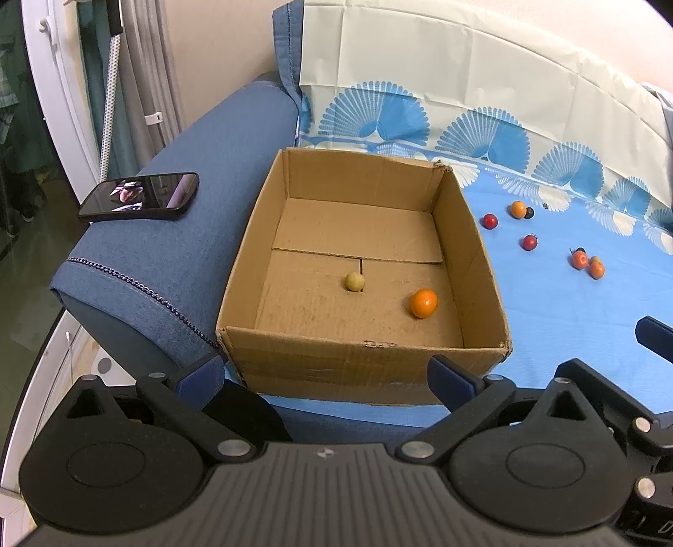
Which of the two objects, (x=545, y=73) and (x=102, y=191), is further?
(x=545, y=73)

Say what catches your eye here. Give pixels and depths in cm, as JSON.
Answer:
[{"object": "orange fruit", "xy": [423, 303], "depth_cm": 38.3}, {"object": "open cardboard box", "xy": [260, 236], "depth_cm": 40.1}, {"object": "blue sofa armrest", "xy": [176, 253], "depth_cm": 30.6}, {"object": "smartphone", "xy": [138, 197], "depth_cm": 31.7}, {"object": "small yellow-green fruit", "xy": [354, 281], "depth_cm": 42.5}]

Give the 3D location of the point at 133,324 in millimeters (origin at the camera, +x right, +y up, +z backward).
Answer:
(-180, -39, -247)

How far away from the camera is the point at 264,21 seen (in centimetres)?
67.5

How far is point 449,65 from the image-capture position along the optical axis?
57.4 centimetres

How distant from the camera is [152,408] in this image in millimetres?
75

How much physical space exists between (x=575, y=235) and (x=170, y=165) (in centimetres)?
84.5

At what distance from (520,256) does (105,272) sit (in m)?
0.657

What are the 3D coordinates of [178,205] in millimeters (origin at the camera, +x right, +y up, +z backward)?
(-164, 84, -311)

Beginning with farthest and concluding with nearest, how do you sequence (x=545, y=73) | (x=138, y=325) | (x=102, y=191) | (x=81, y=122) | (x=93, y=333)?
1. (x=81, y=122)
2. (x=545, y=73)
3. (x=102, y=191)
4. (x=93, y=333)
5. (x=138, y=325)

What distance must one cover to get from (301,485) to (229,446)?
0.020 meters

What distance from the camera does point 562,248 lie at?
1.789 feet

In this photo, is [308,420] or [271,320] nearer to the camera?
[308,420]

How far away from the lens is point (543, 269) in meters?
0.507

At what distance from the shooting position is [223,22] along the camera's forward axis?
2.217 ft

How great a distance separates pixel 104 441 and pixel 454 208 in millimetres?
490

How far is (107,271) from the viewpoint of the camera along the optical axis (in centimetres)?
25.8

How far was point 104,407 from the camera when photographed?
0.065 m
